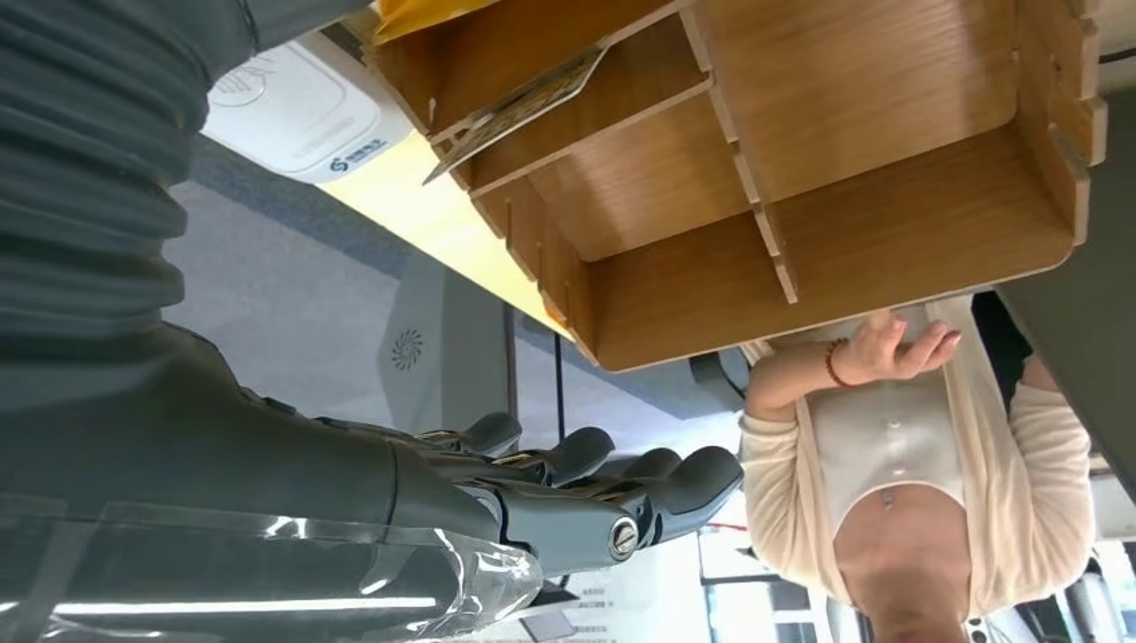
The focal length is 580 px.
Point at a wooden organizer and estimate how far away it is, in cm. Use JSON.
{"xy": [807, 166], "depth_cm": 25.3}
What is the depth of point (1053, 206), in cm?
21.2
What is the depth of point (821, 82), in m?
0.22
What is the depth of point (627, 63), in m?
0.20
